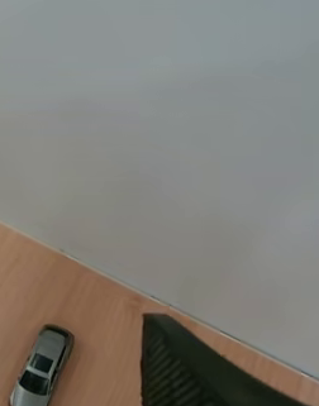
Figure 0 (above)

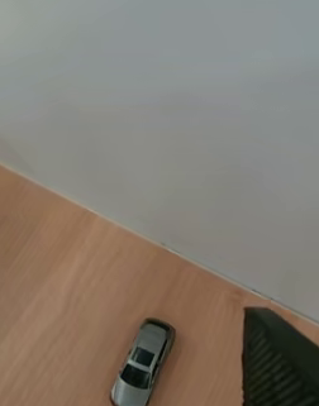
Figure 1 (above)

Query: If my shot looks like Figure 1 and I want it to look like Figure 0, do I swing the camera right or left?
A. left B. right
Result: B
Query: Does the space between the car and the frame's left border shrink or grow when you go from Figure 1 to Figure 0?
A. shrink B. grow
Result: A
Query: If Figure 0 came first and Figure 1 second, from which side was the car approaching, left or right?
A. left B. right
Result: A
